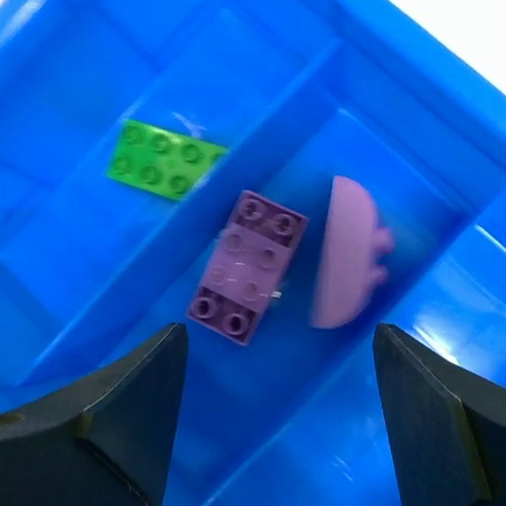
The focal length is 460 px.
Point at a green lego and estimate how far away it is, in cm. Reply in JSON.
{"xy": [156, 159], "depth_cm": 22.3}
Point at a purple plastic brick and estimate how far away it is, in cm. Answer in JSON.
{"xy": [259, 240], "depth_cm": 20.1}
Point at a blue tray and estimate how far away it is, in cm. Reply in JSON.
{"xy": [48, 266], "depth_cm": 23.5}
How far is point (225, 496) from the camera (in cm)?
21.6
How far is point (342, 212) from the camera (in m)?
0.185
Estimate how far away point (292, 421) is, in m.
0.160
